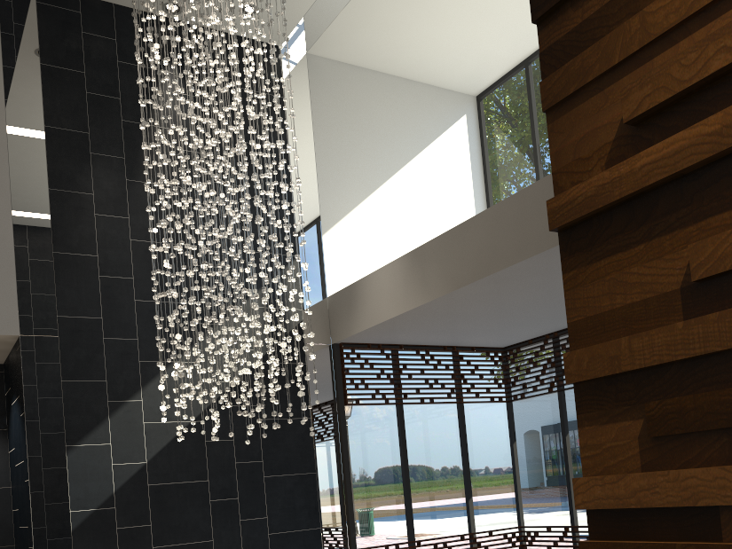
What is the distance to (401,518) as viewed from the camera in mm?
7846

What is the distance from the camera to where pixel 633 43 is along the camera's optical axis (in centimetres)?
110

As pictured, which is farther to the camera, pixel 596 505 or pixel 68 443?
pixel 68 443

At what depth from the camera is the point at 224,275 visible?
641 cm

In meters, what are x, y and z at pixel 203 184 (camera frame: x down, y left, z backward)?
(-0.71, 1.33, -6.70)

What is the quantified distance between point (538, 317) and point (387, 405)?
1865 millimetres

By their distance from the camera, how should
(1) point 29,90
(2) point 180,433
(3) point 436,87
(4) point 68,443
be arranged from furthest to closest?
(3) point 436,87, (1) point 29,90, (4) point 68,443, (2) point 180,433

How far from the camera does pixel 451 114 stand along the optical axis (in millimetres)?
9750

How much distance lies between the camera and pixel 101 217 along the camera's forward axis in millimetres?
7206

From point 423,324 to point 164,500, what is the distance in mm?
2917

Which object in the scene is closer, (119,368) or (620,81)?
(620,81)

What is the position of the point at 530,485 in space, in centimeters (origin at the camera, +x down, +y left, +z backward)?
(241, -190, -853)

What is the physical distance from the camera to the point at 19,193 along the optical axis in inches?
272

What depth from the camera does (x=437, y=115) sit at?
31.6ft

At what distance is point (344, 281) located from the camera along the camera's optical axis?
832 cm

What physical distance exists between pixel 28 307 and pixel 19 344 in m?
0.33

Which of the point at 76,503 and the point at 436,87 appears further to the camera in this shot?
the point at 436,87

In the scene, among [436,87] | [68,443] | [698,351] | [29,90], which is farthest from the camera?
[436,87]

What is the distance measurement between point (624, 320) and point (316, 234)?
7306 millimetres

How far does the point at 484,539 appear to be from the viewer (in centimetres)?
830

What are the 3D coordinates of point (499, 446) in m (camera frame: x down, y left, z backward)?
(2.00, -1.58, -8.78)

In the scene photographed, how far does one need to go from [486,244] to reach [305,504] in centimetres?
322

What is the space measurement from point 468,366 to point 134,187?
4.02 m
